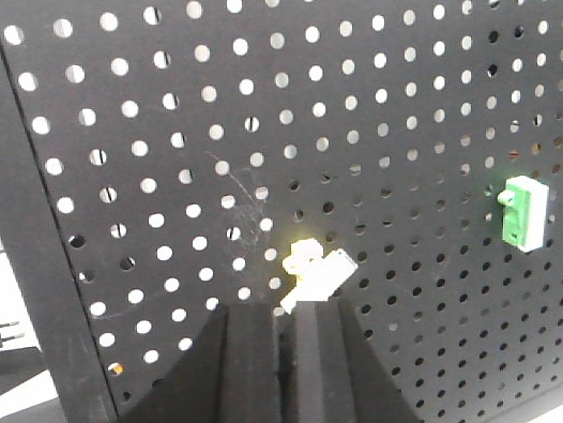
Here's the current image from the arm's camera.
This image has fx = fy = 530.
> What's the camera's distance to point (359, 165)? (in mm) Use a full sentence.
The distance from the camera to point (359, 165) comes out to 250 millimetres.
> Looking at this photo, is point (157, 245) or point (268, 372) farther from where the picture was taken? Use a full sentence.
Between point (157, 245) and point (268, 372), the one lying at greater depth is point (157, 245).
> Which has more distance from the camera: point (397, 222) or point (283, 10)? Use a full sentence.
Comparing how far point (283, 10) and point (397, 222) are from the camera, the farther is point (397, 222).
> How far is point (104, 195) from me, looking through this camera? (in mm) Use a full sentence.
The distance from the camera to point (104, 195) is 214 millimetres.
